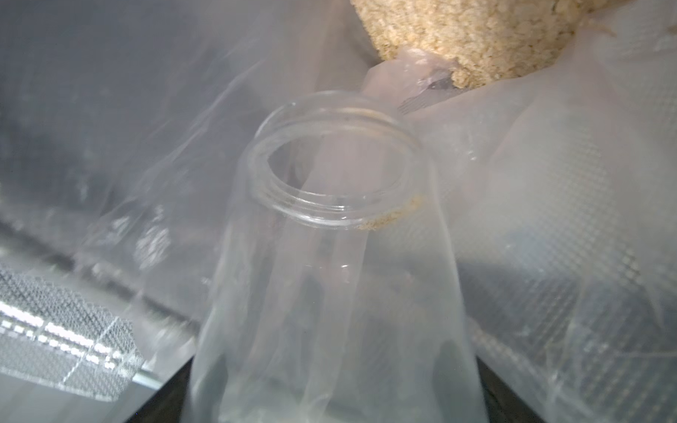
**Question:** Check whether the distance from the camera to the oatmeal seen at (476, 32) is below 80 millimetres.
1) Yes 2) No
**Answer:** 2

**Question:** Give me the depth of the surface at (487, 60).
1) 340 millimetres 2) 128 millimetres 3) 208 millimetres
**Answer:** 3

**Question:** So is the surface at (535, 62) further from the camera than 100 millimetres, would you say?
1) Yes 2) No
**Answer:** 1

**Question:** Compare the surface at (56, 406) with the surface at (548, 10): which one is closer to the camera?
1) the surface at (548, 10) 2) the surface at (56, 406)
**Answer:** 1

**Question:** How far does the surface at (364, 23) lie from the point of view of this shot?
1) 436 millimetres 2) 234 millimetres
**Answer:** 2

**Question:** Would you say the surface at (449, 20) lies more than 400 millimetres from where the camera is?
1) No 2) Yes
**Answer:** 1

